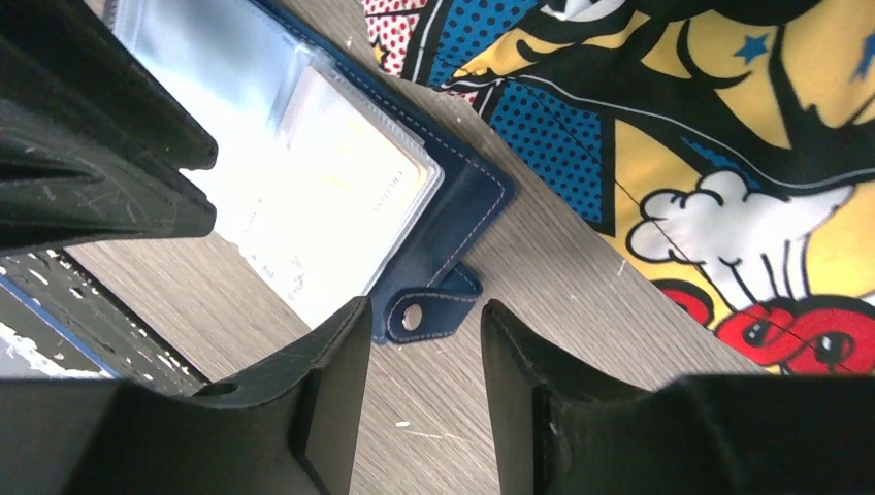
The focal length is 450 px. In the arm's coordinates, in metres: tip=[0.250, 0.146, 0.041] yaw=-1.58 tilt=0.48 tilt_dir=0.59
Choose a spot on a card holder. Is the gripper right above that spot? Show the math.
Card holder: pixel (426, 289)
Spot straight below the gripper: (433, 287)
Gap right in the image ≈ -0.003 m
Gap up in the image ≈ -0.001 m
Image right, in the arm's axes = (cos(yaw), sin(yaw)) = (cos(-1.58), sin(-1.58)) = (-0.009, -1.000)
Image up, in the arm's axes = (-sin(yaw), cos(yaw)) = (1.000, -0.009)
Move = gap right · image right + gap up · image up = -0.003 · (-0.009, -1.000) + (-0.001) · (1.000, -0.009) = (-0.001, 0.003) m
Target = tip + move = (0.250, 0.146) + (-0.001, 0.003) = (0.249, 0.149) m
Distance to move = √((-0.001)² + 0.003²) = 0.003 m
Lined up (within 0.02 m)? 0.003 < 0.02, so yes
